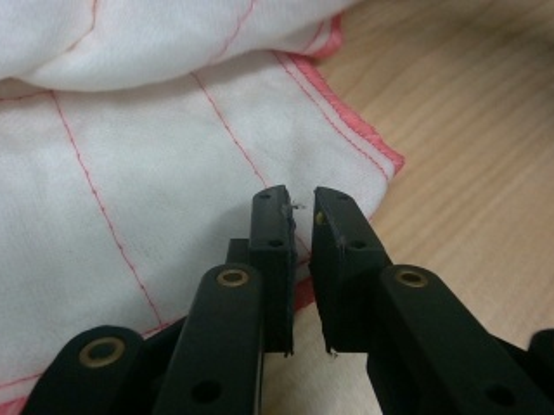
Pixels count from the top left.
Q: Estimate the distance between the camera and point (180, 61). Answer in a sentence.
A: It's about 11.8 cm away.
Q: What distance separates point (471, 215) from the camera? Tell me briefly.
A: 13.3 cm or so.
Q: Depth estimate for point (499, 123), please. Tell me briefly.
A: Close to 15.7 cm.
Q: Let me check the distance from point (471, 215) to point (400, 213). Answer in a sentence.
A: My estimate is 2.7 cm.
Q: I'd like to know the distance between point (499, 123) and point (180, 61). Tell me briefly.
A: Estimated: 12.9 cm.
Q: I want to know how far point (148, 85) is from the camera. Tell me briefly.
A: 12.2 cm from the camera.
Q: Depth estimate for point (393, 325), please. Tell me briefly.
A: 6.2 cm or so.
